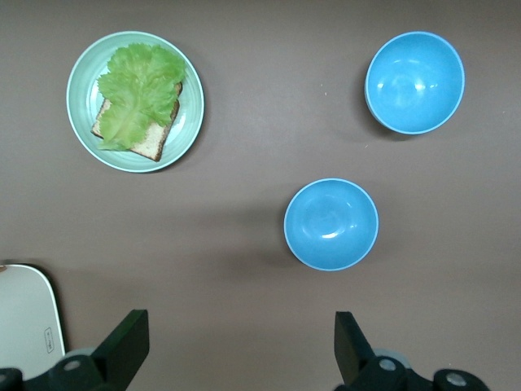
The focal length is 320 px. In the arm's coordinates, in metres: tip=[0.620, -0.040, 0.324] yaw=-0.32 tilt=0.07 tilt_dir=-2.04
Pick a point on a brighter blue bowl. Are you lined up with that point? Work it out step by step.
Brighter blue bowl: pixel (415, 81)
Spot straight below the gripper: (258, 204)
Offset right in the image ≈ 0.234 m
Offset up in the image ≈ 0.181 m
Image right, in the arm's axes = (cos(yaw), sin(yaw)) = (cos(-0.32), sin(-0.32)) = (0.949, -0.315)
Image up, in the arm's axes = (-sin(yaw), cos(yaw)) = (0.315, 0.949)
Move = offset right · image right + offset up · image up = 0.234 · (0.949, -0.315) + 0.181 · (0.315, 0.949) = (0.279, 0.098) m
Target = tip + move = (0.620, -0.040) + (0.279, 0.098) = (0.899, 0.058) m
Distance to move = √(0.279² + 0.098²) = 0.296 m
Lined up (within 0.02 m)? 0.296 ≥ 0.02, so no
